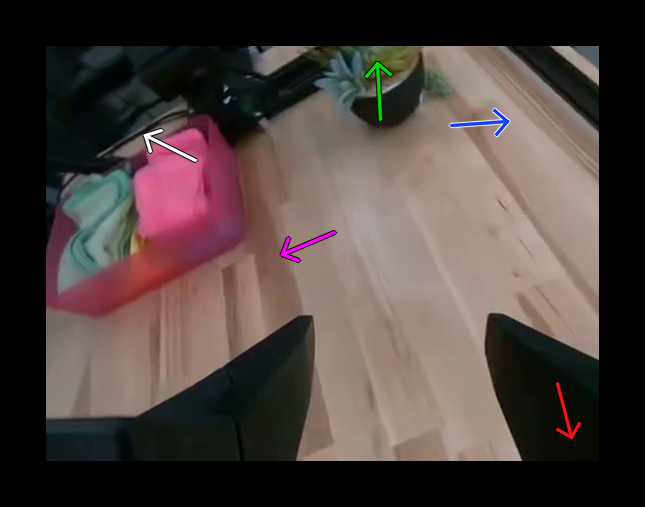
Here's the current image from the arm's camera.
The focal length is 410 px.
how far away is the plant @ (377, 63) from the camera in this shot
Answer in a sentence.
That's 16.8 inches.

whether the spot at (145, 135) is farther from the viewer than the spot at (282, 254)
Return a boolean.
true

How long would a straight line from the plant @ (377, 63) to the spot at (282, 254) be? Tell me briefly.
Somewhere around 8.9 inches.

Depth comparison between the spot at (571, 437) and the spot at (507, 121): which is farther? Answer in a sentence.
The spot at (507, 121) is the more distant one.

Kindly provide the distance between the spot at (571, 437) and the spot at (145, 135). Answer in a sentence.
It comes to 31.8 inches.

